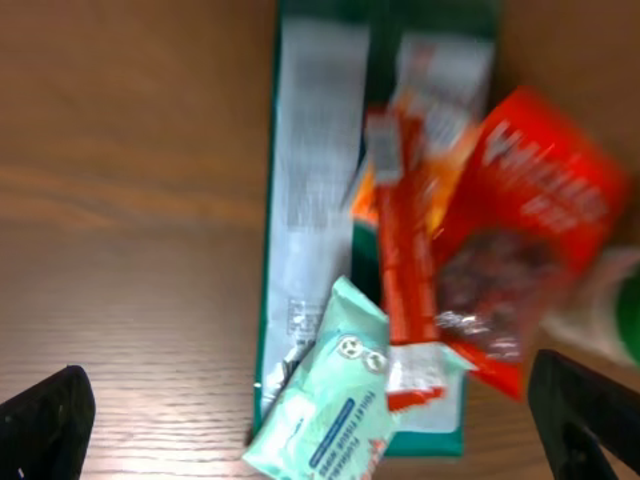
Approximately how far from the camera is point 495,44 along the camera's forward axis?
0.926ft

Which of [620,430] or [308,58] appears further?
[308,58]

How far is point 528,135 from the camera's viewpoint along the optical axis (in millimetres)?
250

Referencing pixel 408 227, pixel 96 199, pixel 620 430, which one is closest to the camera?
pixel 620 430

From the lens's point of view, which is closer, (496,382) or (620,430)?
(620,430)

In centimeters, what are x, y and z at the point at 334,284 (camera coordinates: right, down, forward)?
(0.8, 2.6, 25.7)

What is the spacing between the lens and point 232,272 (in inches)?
10.39

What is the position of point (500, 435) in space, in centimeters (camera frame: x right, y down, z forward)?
(12.5, 13.6, 30.5)

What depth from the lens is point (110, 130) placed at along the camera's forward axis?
0.24 metres

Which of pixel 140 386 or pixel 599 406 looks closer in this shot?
pixel 599 406

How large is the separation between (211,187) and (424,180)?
12.4 centimetres

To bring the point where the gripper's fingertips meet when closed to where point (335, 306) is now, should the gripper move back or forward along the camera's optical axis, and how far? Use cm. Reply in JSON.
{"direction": "forward", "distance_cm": 14.0}

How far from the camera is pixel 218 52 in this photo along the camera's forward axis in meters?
0.25

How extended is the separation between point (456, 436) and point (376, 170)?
186mm

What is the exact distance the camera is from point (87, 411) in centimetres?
8.7

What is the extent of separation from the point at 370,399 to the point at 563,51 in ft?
0.85

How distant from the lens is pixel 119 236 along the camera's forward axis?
25.0cm

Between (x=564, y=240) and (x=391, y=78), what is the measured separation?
0.14 metres

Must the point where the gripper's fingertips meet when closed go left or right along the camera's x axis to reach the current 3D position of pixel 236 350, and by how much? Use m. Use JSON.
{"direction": "left", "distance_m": 0.047}

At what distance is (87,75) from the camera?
241mm

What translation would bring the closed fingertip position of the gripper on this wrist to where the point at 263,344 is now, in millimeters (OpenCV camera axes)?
(-30, 29, 167)

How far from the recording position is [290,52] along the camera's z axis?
0.835ft

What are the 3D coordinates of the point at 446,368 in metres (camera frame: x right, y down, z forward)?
(0.070, 0.071, 0.243)

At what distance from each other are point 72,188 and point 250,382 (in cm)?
15.7

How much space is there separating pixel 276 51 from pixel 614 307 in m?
0.24

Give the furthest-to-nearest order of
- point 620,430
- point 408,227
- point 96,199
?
point 96,199
point 408,227
point 620,430

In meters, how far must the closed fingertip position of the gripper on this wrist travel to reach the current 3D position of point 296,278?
0.16
